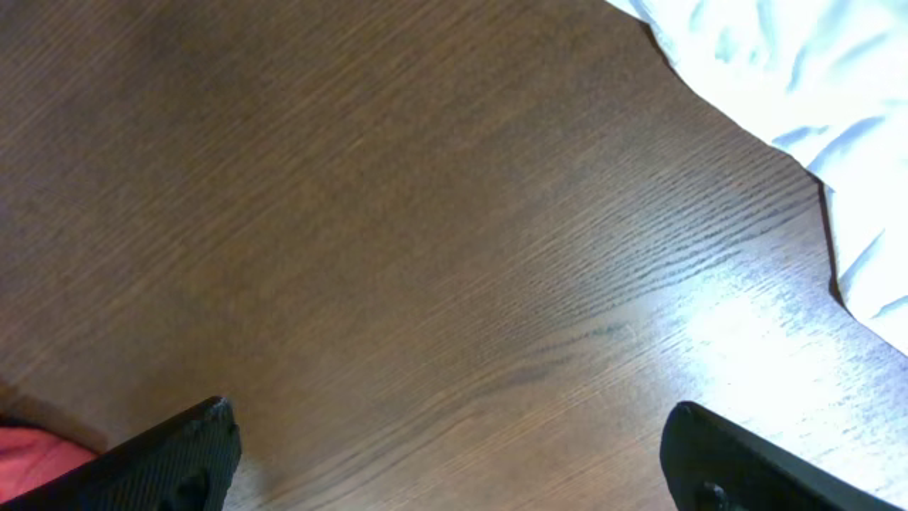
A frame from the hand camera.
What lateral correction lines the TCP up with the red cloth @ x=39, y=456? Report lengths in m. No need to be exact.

About 0.25 m left, I think.

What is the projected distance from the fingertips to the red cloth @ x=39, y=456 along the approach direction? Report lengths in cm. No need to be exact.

Close to 13 cm.

